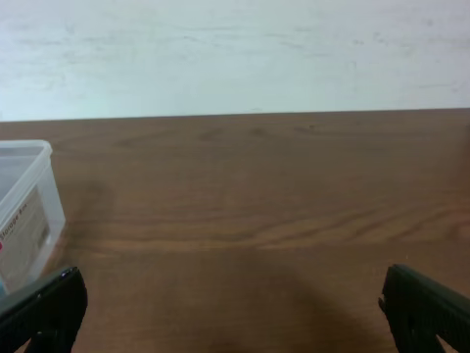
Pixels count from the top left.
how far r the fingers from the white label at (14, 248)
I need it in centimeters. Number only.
23.4
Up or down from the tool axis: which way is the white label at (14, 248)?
down
